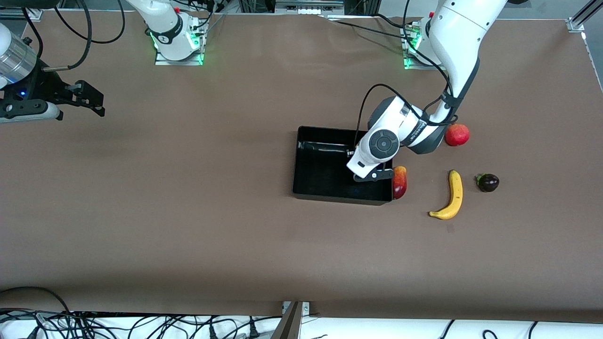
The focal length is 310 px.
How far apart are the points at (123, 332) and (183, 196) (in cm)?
45.1
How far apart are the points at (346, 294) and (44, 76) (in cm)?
93.0
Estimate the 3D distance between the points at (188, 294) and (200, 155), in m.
0.474
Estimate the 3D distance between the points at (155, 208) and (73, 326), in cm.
41.6
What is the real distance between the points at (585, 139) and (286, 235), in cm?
117.2
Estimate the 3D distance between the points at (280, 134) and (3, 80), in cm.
77.5
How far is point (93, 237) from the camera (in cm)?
103.4
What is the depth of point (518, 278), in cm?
99.5
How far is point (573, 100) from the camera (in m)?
1.202
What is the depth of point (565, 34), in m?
1.307
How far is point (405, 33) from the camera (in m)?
1.296
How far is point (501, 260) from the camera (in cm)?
101.2
